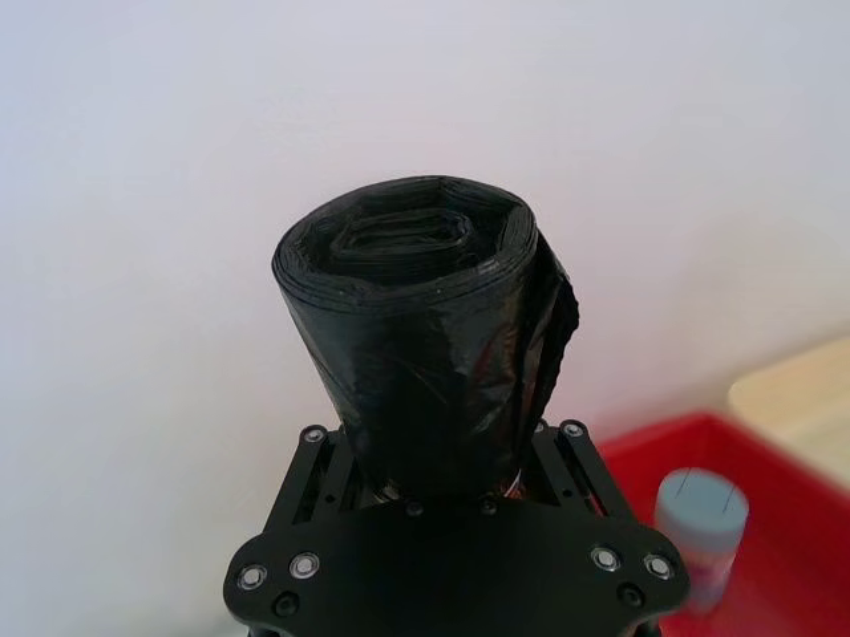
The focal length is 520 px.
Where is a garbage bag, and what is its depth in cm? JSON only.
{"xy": [426, 291], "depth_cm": 7.9}
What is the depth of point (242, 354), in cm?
28.1
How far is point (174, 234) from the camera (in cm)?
24.5
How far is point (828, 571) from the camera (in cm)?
34.5
